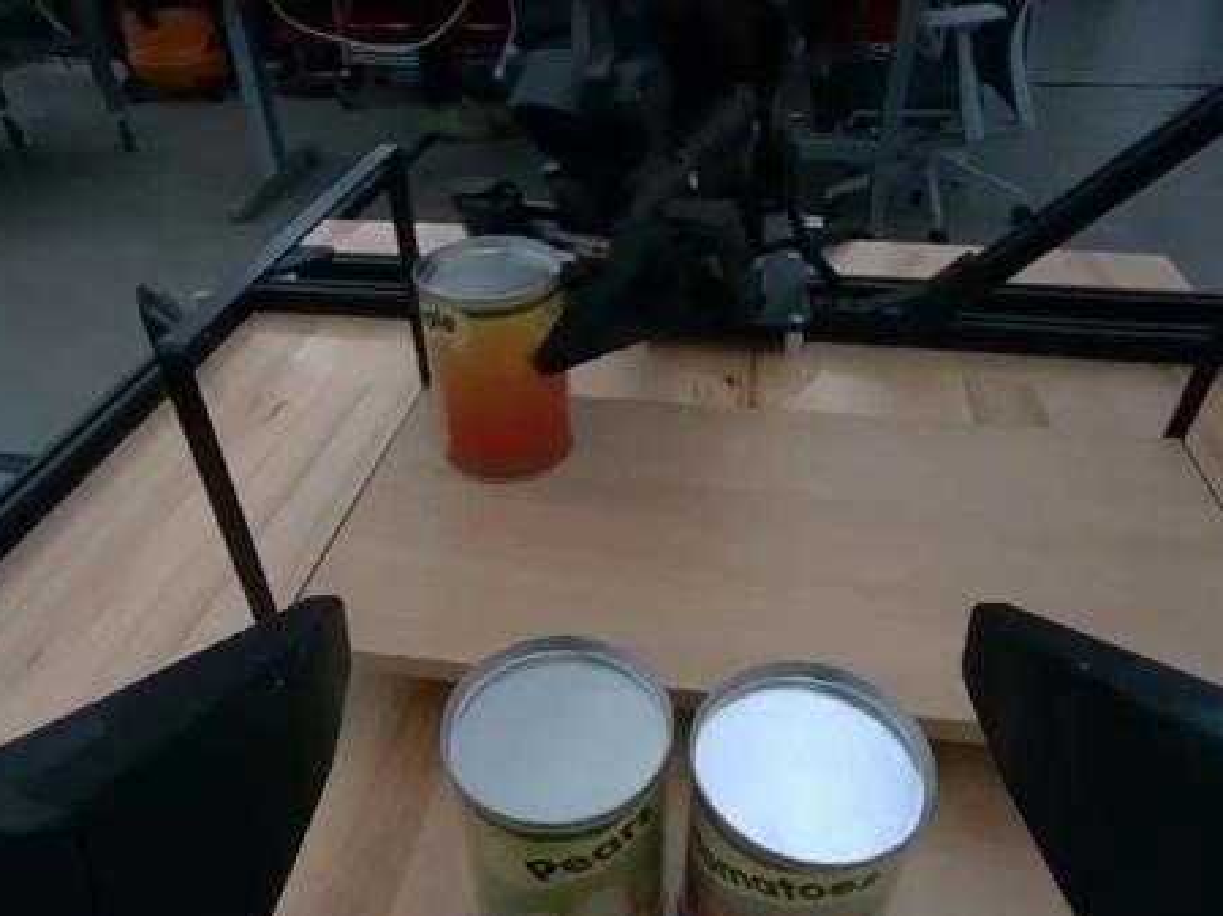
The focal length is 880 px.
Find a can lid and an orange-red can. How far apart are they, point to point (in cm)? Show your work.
Can lid: pixel (558, 710), depth ≈ 26.5 cm
Orange-red can: pixel (487, 275), depth ≈ 38.9 cm
Difference across the image ≈ 16.6 cm
Depth difference = 38.9 - 26.5 = 12.4 cm
Straight-line distance = √(difference across the image² + depth difference²) = √(16.6² + 12.4²) = 20.7 cm
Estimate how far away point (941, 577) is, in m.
0.377
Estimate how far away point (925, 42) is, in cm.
287.3
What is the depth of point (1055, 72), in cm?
361.7
